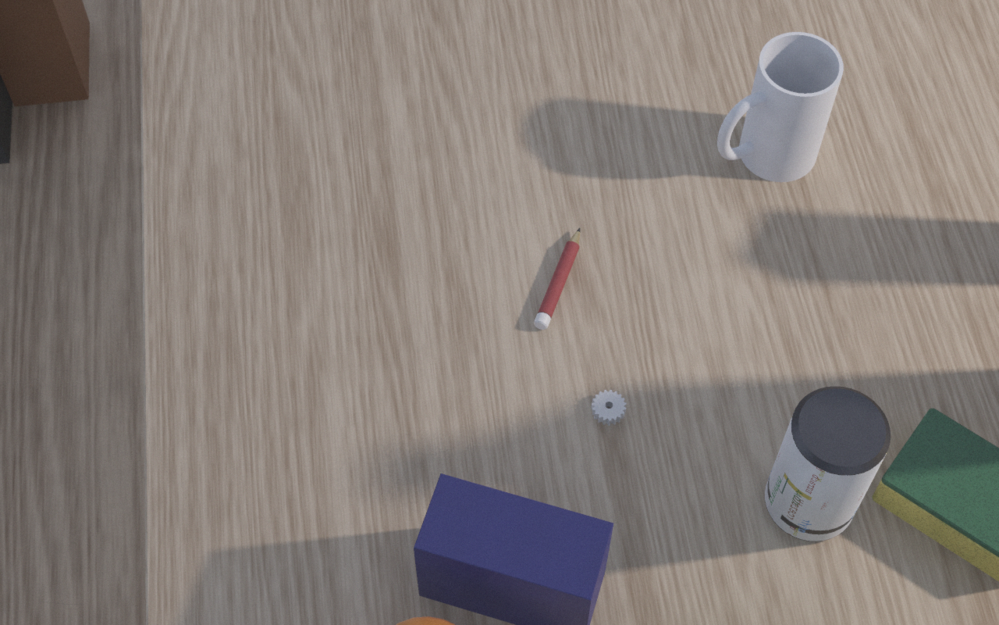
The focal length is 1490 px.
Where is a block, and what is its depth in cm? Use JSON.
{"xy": [510, 555], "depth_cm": 98.0}
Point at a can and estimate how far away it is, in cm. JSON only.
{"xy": [826, 462], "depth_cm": 98.1}
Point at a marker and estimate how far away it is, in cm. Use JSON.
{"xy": [557, 282], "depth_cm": 118.3}
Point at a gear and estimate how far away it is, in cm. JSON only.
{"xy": [606, 412], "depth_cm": 112.7}
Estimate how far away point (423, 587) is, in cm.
104.3
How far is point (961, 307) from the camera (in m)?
1.19
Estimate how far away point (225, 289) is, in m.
1.19
